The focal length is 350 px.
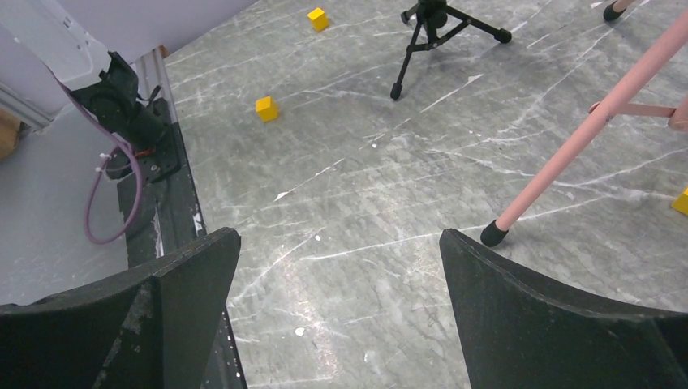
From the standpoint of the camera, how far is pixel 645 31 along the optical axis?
42.9 centimetres

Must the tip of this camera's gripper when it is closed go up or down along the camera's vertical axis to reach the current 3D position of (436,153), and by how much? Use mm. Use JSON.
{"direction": "up", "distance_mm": 67}

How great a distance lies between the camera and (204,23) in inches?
30.76

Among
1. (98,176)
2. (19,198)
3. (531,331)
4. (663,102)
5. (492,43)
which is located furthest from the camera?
(19,198)

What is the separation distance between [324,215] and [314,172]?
70 millimetres

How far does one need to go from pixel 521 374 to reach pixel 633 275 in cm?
31.3

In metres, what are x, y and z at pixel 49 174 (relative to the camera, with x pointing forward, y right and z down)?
(0.652, -0.563, -0.035)

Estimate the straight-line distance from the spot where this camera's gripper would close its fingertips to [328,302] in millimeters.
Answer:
251

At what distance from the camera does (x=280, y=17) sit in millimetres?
694

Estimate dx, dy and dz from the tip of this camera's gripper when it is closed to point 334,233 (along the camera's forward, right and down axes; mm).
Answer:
(269, -13, 30)

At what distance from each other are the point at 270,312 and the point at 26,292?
41.2cm

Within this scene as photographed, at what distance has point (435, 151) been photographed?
0.433 meters

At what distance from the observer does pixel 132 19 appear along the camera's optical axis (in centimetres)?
71.7

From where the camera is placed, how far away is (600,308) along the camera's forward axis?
0.067 m

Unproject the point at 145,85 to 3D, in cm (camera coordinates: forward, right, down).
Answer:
(71.2, -41.8, -22.0)

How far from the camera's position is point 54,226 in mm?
574

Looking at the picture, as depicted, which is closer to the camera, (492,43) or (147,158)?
(492,43)

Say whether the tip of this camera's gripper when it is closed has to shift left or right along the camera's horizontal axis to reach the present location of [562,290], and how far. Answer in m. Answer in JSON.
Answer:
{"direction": "right", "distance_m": 0.056}

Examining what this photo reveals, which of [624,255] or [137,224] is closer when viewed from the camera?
[624,255]

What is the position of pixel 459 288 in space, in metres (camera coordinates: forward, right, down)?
(0.125, 0.039, 0.034)

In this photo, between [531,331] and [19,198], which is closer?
[531,331]

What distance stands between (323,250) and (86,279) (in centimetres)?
35.7

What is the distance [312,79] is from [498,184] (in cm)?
33.9

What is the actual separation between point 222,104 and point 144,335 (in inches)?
23.03

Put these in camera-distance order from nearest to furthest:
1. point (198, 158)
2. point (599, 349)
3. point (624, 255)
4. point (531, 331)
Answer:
point (599, 349), point (531, 331), point (624, 255), point (198, 158)

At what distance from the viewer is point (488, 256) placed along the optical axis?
10.8 centimetres

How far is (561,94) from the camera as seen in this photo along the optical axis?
0.420 metres
